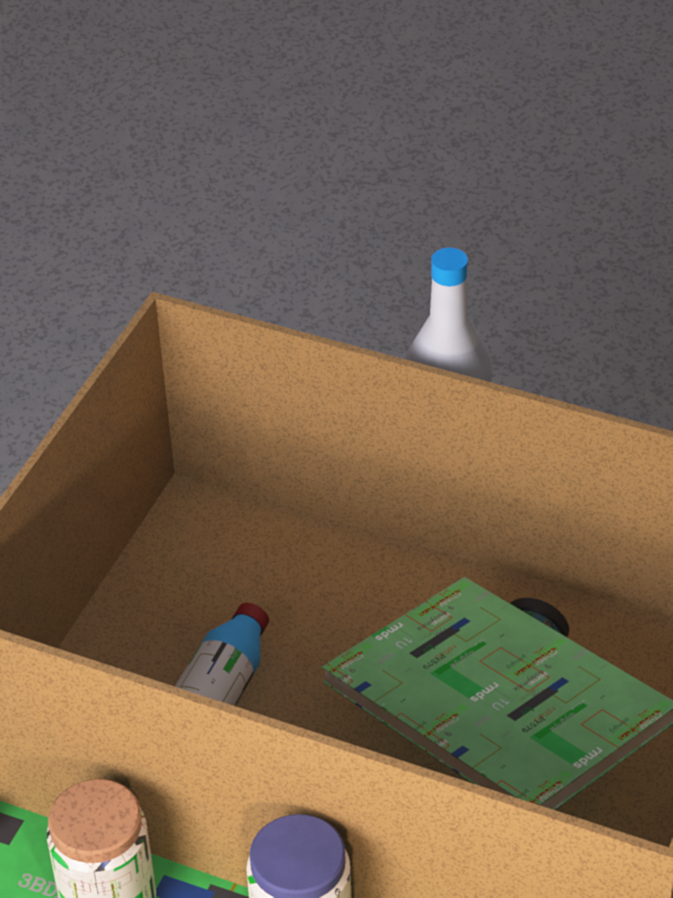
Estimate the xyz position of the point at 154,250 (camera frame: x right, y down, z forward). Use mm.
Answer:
(-283, -308, 3470)

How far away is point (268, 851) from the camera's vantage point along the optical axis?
1632 mm

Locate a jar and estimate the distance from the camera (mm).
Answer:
[100,843], 1673 mm

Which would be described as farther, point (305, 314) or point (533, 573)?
point (305, 314)

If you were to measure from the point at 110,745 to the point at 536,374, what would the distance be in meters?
1.632

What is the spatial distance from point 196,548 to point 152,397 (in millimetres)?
145

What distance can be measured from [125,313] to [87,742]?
1698 millimetres

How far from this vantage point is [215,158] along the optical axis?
11.919 feet

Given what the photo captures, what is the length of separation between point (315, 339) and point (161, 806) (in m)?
0.423

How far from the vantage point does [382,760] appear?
1588mm

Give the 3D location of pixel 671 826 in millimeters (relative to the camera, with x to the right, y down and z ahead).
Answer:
(271, 305, 1804)

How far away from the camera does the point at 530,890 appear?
161.8 centimetres

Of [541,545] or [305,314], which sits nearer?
[541,545]

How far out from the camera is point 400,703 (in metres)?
1.792

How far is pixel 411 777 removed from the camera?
62.35 inches

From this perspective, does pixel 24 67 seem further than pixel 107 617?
Yes

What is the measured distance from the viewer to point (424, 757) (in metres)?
1.860

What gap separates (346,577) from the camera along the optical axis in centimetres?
200.5
